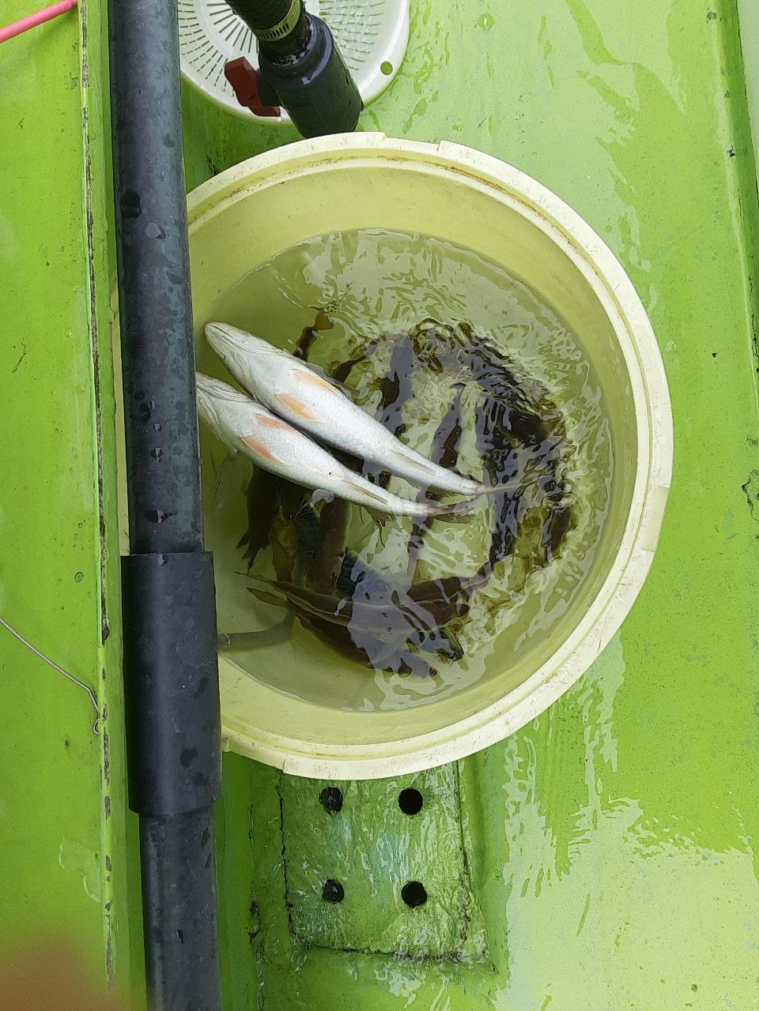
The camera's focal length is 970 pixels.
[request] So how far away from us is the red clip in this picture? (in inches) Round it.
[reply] 28 inches
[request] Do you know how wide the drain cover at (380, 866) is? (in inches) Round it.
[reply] 7 inches
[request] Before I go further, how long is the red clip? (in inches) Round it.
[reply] 2 inches
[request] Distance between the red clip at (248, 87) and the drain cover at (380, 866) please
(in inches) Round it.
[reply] 23 inches
